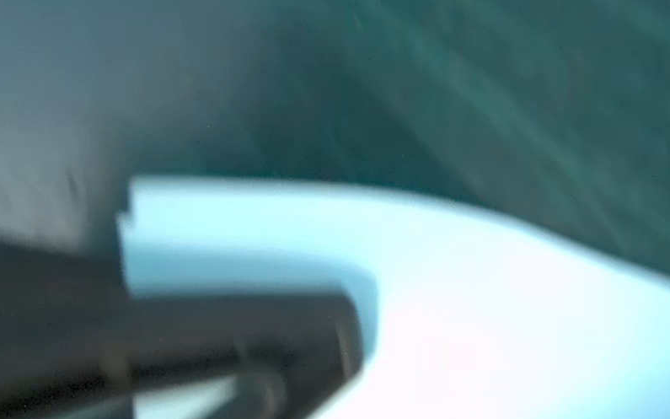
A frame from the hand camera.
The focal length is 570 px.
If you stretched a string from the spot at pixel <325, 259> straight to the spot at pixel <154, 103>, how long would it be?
~4.1cm.
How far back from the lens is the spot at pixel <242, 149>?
~9.7cm.
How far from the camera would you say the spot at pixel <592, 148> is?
~7.2cm.
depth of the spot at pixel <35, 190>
~12.1cm.
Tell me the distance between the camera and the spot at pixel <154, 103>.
~10.5cm.
